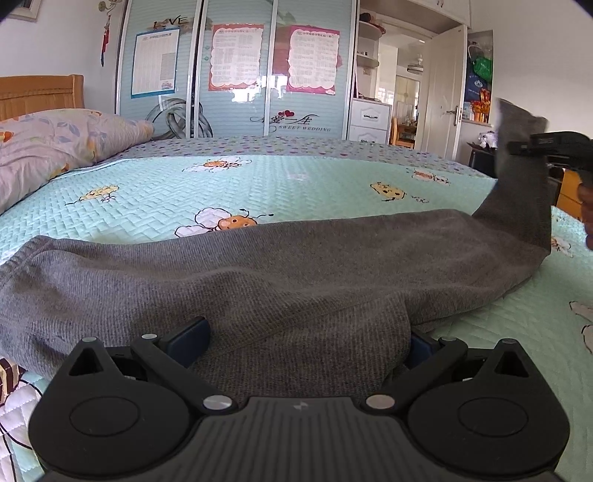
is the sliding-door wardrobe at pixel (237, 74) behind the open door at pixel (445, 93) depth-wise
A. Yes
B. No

B. No

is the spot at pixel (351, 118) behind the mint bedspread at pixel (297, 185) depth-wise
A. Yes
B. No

A. Yes

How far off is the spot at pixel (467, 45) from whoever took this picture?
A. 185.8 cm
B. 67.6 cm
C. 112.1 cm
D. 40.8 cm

A. 185.8 cm

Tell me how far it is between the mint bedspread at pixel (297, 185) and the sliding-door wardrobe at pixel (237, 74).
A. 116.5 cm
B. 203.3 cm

B. 203.3 cm

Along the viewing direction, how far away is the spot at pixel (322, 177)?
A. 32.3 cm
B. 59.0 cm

B. 59.0 cm

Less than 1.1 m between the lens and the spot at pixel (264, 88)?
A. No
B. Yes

A. No

